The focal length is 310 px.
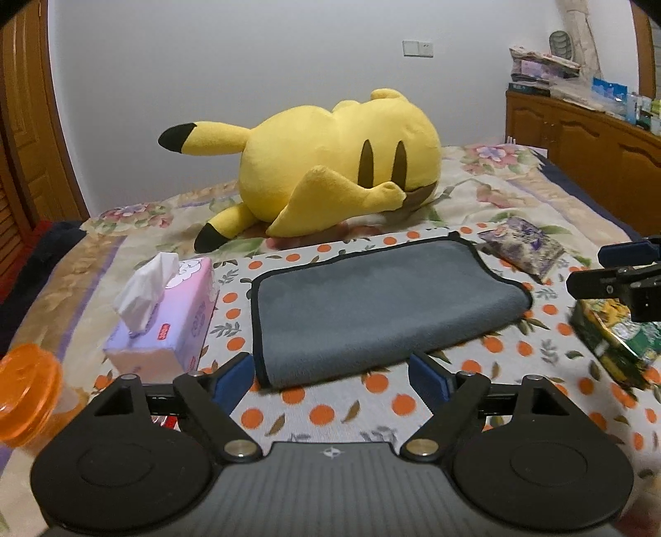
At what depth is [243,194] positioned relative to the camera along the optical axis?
1.683 feet

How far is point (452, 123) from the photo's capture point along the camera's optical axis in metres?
1.483

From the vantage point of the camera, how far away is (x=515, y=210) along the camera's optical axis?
1.783 feet

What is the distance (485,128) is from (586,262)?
1524 mm

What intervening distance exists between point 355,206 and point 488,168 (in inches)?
21.81

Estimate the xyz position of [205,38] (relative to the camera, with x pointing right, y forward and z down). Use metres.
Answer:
(-0.617, 1.016, -1.190)

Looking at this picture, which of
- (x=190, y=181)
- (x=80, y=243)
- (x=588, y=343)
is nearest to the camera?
(x=588, y=343)

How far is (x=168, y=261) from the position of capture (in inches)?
12.52

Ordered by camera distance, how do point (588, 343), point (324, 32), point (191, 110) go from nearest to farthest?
point (588, 343)
point (324, 32)
point (191, 110)

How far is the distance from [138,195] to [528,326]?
5.943ft

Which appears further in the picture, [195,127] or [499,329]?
[195,127]

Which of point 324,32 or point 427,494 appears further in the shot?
point 324,32

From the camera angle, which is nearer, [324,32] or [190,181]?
[324,32]

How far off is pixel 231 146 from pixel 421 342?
43.4 cm

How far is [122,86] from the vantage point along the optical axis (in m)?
1.036

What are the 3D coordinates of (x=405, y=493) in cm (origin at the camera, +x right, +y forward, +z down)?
(1.3, 4.6, 3.8)

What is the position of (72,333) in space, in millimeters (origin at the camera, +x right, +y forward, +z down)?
(-397, 337, 71)

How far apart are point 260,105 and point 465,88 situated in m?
1.127

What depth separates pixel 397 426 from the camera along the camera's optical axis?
228mm

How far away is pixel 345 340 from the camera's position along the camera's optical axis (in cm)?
28.1

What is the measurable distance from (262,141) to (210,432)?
0.496 metres

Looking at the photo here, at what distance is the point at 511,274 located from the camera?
1.220 feet

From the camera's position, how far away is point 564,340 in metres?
0.266
